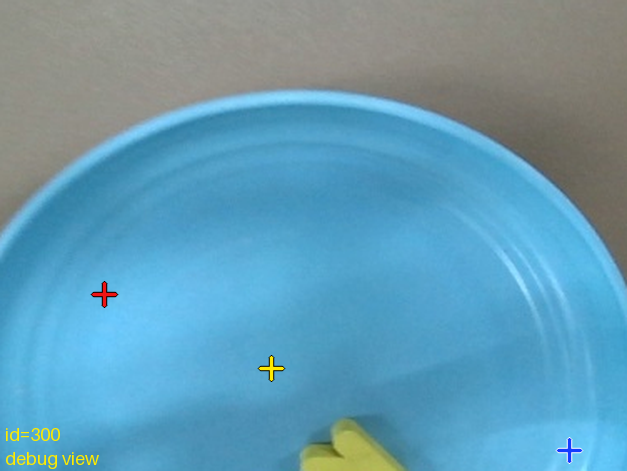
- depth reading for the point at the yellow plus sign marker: 19 cm
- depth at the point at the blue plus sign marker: 19 cm
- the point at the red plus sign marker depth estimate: 19 cm
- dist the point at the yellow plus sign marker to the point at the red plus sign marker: 5 cm
